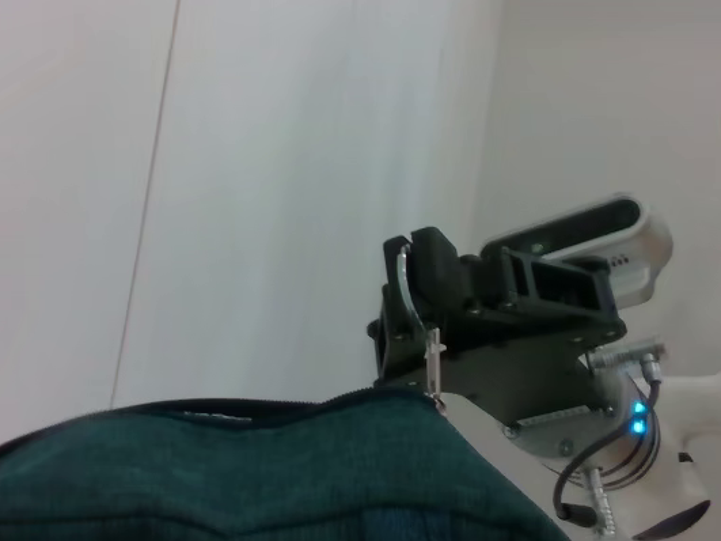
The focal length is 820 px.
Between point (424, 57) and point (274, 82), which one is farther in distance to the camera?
point (424, 57)

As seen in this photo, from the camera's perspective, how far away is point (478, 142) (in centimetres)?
146.1

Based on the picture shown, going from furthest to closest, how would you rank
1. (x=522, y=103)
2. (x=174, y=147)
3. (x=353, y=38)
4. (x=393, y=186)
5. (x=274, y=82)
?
(x=522, y=103) → (x=393, y=186) → (x=353, y=38) → (x=274, y=82) → (x=174, y=147)

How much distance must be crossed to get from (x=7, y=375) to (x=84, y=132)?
0.17m

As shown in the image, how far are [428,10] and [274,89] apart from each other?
431 millimetres

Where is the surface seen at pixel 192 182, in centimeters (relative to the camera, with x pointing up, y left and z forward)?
(7.4, 14.3, 70.0)

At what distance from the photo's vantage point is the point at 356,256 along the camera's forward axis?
1.04 meters

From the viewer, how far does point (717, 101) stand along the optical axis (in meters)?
1.44

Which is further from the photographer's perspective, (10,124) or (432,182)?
(432,182)

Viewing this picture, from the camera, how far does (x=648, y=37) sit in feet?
4.82

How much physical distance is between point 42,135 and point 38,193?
0.04 metres

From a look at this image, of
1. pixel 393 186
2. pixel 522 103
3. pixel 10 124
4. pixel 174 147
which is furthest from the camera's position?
pixel 522 103

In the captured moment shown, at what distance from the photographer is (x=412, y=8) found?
3.594ft

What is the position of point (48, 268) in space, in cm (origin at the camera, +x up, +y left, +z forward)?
(0.1, 21.3, 56.3)

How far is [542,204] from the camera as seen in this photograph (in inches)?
57.80

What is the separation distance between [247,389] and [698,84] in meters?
1.01

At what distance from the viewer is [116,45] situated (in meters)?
0.59

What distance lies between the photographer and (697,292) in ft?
4.61

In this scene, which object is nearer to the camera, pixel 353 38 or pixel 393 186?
pixel 353 38

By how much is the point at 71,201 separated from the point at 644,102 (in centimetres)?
114.7

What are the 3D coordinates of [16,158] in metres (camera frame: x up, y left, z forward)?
(0.071, 0.218, 0.525)

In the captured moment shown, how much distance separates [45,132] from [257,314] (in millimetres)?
337

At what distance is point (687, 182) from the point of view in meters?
1.43
